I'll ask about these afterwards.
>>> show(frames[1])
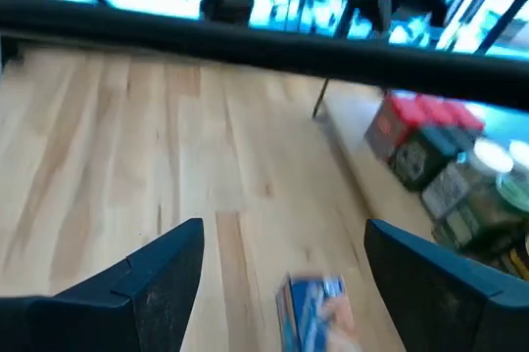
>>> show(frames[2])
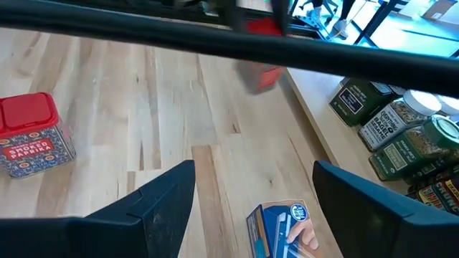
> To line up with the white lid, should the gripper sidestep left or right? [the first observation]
Right
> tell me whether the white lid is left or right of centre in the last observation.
Right
